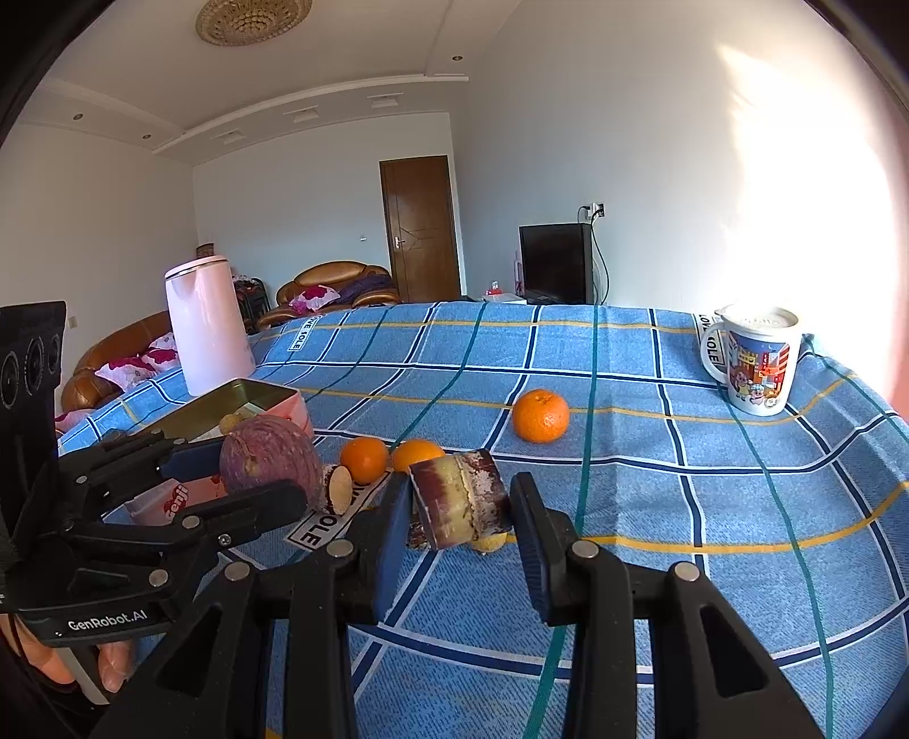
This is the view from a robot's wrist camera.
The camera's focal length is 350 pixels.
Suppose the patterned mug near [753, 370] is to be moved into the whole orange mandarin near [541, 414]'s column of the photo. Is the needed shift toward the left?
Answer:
Yes.
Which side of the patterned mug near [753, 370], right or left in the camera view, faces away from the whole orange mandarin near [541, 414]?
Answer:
Right.
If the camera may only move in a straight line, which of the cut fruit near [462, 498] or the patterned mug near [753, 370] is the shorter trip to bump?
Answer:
The cut fruit.
